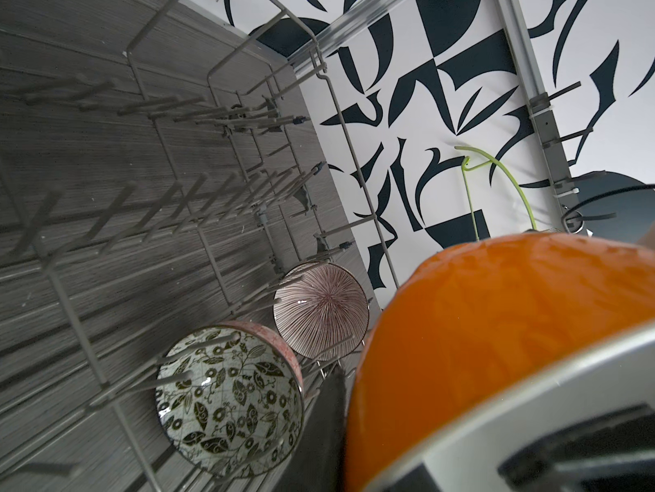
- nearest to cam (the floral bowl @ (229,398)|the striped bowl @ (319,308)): The floral bowl.
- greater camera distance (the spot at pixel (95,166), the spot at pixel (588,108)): The spot at pixel (588,108).
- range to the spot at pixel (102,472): 20.9 centimeters.
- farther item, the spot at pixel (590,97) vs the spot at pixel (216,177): The spot at pixel (590,97).
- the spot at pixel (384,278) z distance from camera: 73.2 centimeters.
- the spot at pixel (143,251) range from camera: 26.8 centimeters.
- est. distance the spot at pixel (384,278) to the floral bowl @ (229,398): 52.7 centimeters.
